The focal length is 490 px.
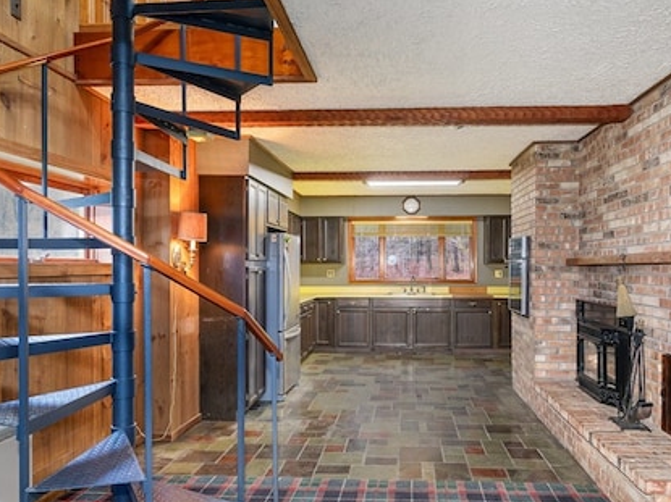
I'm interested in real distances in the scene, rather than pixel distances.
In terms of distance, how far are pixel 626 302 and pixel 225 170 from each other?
3420 mm

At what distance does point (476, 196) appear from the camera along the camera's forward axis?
7.68m

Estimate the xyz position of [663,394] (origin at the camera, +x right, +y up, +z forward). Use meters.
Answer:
(2.09, -0.92, 2.86)

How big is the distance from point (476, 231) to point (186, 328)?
519cm

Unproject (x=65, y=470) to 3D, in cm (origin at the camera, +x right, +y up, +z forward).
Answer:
(-108, -89, 202)

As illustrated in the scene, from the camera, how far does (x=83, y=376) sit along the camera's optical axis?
3.28 meters

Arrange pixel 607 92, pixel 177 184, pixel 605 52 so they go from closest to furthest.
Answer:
1. pixel 605 52
2. pixel 607 92
3. pixel 177 184

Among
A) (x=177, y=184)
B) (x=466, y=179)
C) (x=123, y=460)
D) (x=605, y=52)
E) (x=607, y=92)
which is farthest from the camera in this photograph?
(x=466, y=179)

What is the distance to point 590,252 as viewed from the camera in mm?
4064

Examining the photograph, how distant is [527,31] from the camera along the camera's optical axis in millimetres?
2449

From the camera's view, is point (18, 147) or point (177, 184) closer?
point (18, 147)

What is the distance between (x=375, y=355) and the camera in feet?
23.8

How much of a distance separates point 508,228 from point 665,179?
463 centimetres

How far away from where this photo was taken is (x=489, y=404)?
4640 millimetres

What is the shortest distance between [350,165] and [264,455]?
3.42 metres

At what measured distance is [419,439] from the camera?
12.4 ft

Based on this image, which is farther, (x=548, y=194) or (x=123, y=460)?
(x=548, y=194)

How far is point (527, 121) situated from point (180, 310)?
125 inches

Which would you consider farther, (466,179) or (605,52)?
(466,179)

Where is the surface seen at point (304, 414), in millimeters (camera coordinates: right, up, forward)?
(-275, -1540, 4530)

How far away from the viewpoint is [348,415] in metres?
4.46

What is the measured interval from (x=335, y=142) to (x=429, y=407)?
108 inches

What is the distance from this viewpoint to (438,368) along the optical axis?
630cm
